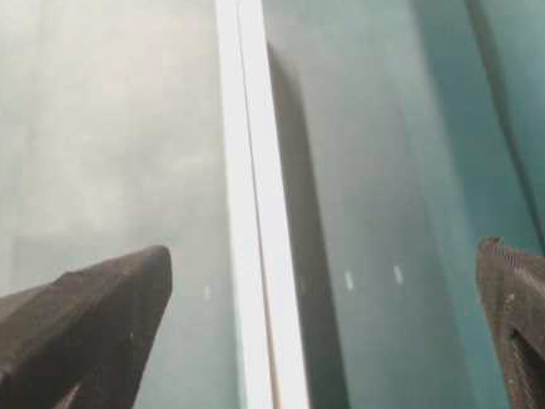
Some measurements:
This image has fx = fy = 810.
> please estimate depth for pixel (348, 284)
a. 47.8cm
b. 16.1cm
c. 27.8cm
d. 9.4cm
a
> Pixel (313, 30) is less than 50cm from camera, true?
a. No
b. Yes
a
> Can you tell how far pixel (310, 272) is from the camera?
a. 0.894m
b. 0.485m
b
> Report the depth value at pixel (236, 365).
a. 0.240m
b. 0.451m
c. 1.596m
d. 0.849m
b
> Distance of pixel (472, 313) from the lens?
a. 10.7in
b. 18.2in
b
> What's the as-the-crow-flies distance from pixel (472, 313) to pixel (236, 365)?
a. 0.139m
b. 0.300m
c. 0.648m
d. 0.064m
a
